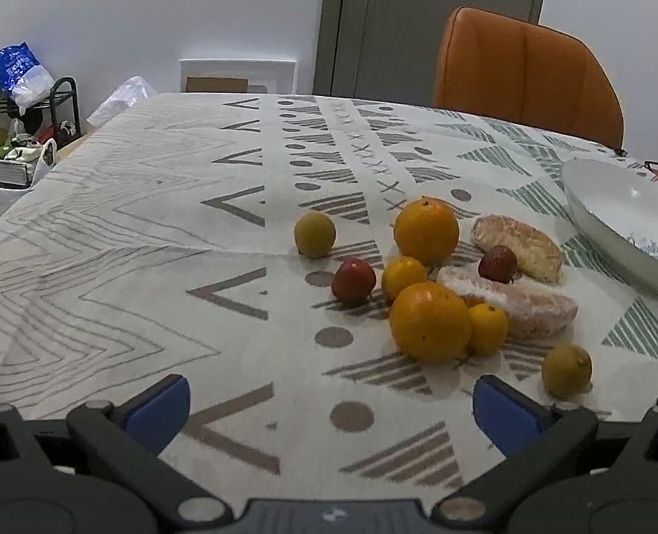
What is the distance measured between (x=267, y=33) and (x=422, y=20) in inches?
23.59

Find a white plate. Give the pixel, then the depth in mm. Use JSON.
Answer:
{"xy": [655, 232], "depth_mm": 354}

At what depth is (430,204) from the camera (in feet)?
0.877

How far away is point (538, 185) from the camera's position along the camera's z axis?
0.394m

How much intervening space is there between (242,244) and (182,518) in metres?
0.220

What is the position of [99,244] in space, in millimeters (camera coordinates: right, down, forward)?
(-141, -14, 250)

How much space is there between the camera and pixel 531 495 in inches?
2.46

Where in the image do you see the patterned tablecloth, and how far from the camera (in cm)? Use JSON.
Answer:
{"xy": [109, 245], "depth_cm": 25.1}

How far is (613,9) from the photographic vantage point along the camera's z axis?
1.059 metres

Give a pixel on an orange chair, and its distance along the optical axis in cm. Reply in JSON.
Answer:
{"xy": [523, 71], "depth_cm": 79.2}

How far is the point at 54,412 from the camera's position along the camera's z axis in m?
0.155

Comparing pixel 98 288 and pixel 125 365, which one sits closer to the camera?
pixel 125 365

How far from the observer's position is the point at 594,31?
1183mm

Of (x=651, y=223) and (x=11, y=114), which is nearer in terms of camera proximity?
(x=651, y=223)

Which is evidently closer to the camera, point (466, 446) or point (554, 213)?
point (466, 446)

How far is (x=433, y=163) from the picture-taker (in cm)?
39.2

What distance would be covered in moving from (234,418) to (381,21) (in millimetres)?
1696

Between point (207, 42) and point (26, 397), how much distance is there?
1675mm

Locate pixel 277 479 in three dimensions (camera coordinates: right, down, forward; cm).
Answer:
(-1.9, 7.9, 15.1)

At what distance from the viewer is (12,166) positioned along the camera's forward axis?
1.288 m
